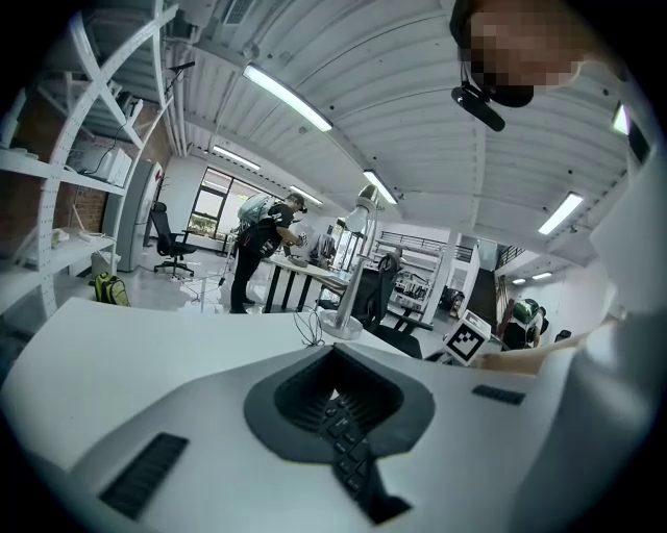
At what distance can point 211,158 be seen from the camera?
331.8 cm

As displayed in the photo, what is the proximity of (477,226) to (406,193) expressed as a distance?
2.117m

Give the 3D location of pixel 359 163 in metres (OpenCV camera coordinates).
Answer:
(0.462, -1.844, 2.516)

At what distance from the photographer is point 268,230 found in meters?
1.617

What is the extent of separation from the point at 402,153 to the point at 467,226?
270.1 cm

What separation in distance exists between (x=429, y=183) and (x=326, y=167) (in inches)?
88.36

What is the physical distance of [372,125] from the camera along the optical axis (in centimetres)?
174.9

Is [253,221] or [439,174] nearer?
[253,221]

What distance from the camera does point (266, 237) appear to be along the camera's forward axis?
1623mm

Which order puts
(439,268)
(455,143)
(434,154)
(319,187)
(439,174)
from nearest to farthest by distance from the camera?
(455,143) → (434,154) → (439,174) → (439,268) → (319,187)

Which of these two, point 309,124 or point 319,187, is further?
point 319,187

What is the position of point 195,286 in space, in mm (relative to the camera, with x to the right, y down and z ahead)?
(-2066, 312, 1897)

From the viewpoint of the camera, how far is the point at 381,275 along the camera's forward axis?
120.3cm

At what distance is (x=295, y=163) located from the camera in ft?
11.185

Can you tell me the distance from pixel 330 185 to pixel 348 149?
76.48 inches

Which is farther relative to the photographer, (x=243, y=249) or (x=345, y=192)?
(x=345, y=192)

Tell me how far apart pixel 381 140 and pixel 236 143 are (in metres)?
2.956

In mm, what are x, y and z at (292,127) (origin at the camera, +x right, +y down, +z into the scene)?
(-710, -2408, 2149)

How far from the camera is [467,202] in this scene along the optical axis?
2.487 metres

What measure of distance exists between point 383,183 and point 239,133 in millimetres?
3180

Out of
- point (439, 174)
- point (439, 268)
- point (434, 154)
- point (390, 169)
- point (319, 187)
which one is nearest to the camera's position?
point (434, 154)

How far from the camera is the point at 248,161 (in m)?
3.063

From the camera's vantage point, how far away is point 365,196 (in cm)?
36.1
